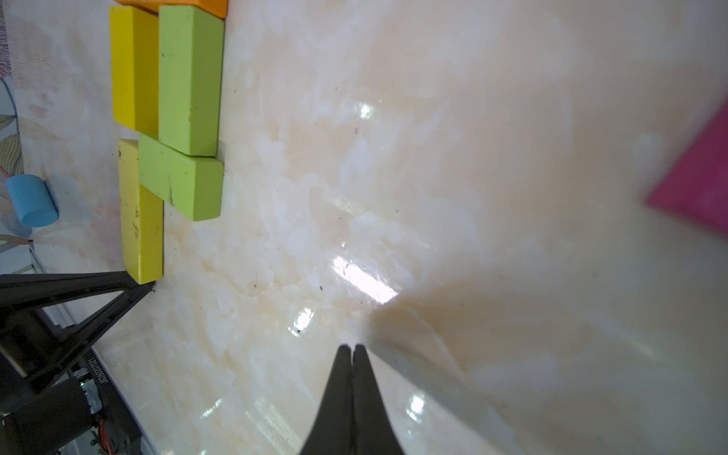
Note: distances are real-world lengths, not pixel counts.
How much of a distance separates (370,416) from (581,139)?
0.083m

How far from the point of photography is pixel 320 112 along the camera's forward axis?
100 millimetres

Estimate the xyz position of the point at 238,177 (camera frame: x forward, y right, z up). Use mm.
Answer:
(130, -60, 20)

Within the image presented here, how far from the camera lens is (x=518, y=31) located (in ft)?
0.218

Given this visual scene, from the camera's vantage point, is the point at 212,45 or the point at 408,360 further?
the point at 212,45

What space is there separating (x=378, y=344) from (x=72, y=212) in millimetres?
377

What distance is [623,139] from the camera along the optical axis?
5.9 cm

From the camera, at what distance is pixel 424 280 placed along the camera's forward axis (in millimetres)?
88

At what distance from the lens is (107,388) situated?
0.962ft

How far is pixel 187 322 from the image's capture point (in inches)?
7.05

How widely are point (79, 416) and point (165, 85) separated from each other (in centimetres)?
38.5

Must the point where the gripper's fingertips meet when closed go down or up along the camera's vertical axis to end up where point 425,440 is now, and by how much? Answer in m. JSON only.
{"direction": "down", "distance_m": 0.027}

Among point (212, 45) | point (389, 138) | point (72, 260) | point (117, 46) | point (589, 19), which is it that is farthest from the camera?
point (72, 260)

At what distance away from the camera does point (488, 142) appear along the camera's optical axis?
73 mm

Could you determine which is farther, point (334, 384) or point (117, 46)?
point (117, 46)

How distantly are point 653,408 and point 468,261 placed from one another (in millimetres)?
52

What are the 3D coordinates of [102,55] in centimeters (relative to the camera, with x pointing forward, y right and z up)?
(19.0, -19.1, 11.5)

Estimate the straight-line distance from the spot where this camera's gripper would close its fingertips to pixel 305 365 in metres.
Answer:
0.042

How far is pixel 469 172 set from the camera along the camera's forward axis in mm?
77

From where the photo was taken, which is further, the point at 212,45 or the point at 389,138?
the point at 212,45

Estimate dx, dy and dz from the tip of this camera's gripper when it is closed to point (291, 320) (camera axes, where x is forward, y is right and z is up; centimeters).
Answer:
(3.0, -3.3, 0.5)

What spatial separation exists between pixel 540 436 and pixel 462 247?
57 mm

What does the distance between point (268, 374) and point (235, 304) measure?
1.60 inches

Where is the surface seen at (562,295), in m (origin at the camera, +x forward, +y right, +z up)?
(0.069, 0.056, -0.019)

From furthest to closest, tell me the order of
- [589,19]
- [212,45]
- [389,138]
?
[212,45], [389,138], [589,19]

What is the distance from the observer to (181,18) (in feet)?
0.370

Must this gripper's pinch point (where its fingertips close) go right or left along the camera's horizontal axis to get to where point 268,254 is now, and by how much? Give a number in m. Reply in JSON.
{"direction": "left", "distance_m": 0.045}
